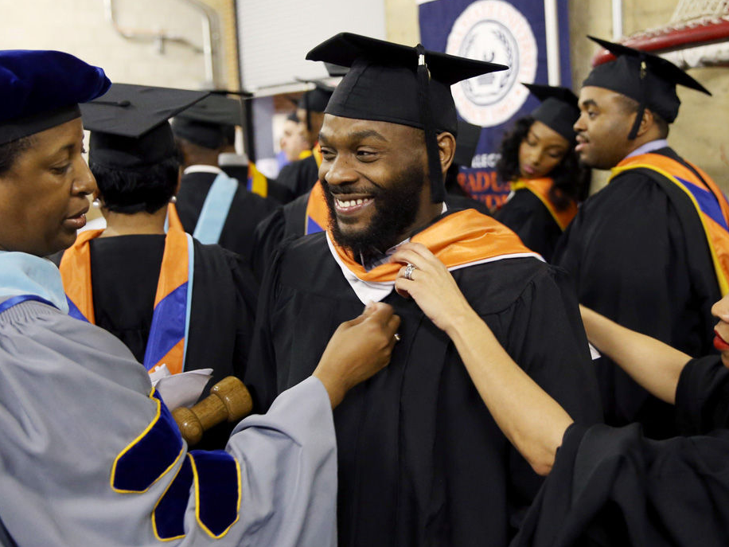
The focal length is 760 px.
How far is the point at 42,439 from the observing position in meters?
1.12

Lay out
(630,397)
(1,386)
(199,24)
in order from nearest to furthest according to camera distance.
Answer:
(1,386)
(630,397)
(199,24)

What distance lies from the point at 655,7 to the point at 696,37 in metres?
1.74

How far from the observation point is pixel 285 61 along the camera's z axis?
29.6 ft

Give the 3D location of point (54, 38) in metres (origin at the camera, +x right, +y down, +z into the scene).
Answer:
(-3.62, -2.75, 9.10)

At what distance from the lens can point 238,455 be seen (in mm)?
1320

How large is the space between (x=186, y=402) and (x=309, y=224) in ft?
5.13

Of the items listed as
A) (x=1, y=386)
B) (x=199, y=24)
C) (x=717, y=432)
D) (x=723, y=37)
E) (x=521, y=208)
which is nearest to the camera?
(x=1, y=386)

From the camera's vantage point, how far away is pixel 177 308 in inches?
92.2

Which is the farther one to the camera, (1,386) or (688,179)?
(688,179)

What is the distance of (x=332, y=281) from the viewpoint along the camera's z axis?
180 cm

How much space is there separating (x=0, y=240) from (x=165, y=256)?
99 centimetres

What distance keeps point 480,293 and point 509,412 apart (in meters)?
0.30

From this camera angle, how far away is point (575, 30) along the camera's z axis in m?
5.65

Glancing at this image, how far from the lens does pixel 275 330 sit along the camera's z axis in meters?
1.89

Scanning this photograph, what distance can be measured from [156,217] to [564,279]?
4.51 feet

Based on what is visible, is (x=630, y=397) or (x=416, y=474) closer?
(x=416, y=474)

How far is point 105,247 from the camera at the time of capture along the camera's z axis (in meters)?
2.36

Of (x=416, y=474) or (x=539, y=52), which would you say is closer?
(x=416, y=474)

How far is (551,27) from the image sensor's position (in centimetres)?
548

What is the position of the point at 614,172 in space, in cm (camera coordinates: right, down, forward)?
(109, -44, 328)

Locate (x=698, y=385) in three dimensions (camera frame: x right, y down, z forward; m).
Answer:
(0.81, 0.27, 1.82)

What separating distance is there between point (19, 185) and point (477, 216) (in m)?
0.94
